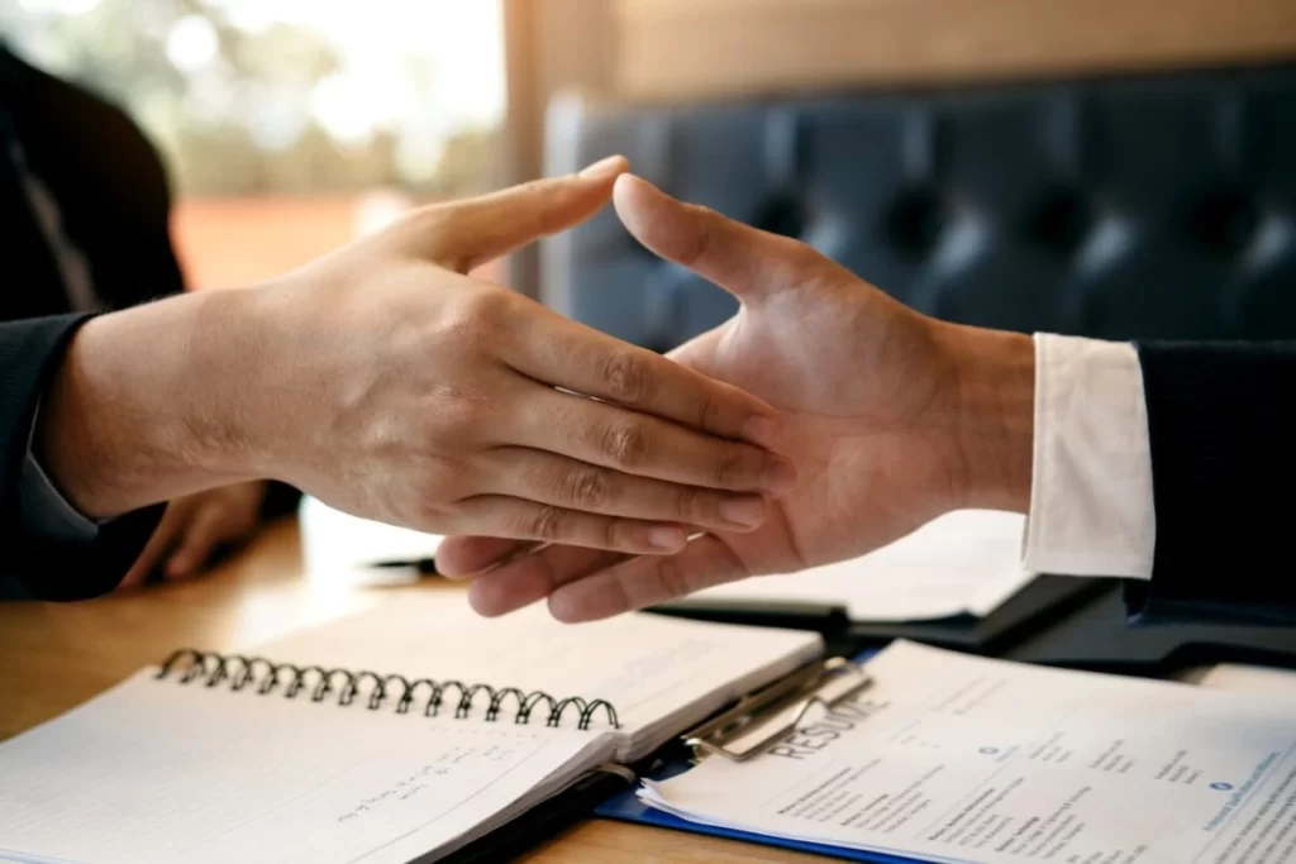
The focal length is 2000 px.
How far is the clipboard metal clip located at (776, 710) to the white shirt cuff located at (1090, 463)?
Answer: about 14.6 cm
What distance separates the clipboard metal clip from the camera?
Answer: about 66.7 cm
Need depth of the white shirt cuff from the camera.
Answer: about 70.7 cm
